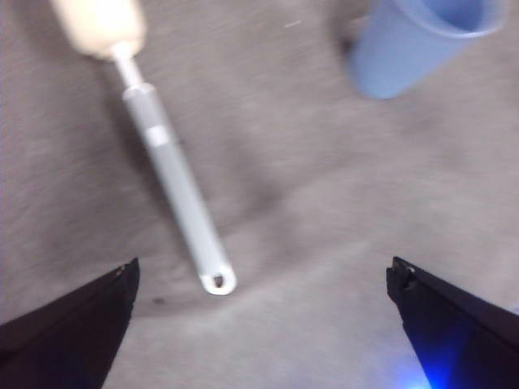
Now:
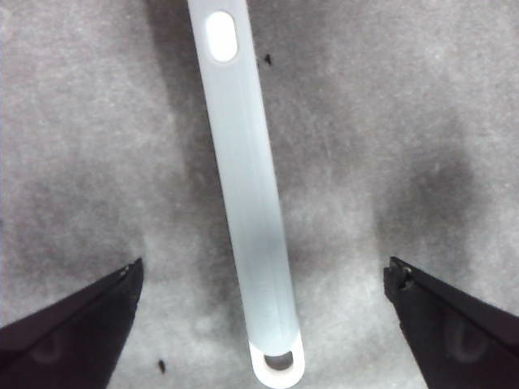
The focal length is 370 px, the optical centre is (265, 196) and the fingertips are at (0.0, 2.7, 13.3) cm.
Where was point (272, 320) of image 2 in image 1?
[209, 256]
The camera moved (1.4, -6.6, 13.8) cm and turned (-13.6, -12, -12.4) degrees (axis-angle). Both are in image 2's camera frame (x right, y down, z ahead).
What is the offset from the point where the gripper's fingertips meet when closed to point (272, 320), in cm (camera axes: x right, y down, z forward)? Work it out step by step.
Same point in image 1: (209, 256)
Lens distortion: small
Without the rotation = (209, 256) rotated by (13.6, 12, 12.4) degrees = (285, 163)
Shift in y = 163 − 320 = -157 px
Pixels from centre = 163 − 196 = -33 px
Depth = (focal length × move down − pixels from centre × move ahead) ÷ shift = (370 × (-6.6) − (-33) × 13.8) ÷ (-157) = (-2442 − (-455.4)) ÷ (-157) = -1986.6 ÷ (-157) = 12.7 cm
Right of the camera = (x − centre x) × depth ÷ focal length = (272 − 265) × 12.7 ÷ 370 = 0.2 cm
Down from the camera = (y − centre y) × depth ÷ focal length = (320 − 196) × 12.7 ÷ 370 = 4.3 cm
Offset = (right, down, depth) − fingertips = (0.2, 4.3, 12.7) − (0.0, 2.7, 13.3) = (0.2, 1.6, -0.6) cm
Between the fingers? maybe
